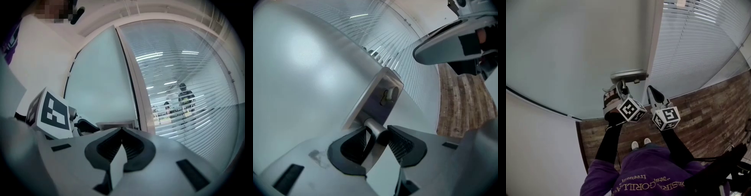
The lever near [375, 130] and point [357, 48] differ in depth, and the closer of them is the lever near [375, 130].
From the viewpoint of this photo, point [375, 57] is 25.9 centimeters away.
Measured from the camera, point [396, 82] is 12.3 centimeters away.
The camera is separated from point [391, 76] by 11.9 centimeters.
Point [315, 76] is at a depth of 14.7 centimeters.
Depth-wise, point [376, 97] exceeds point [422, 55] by 5.0 centimeters.
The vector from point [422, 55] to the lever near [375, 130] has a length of 12.1 centimeters.
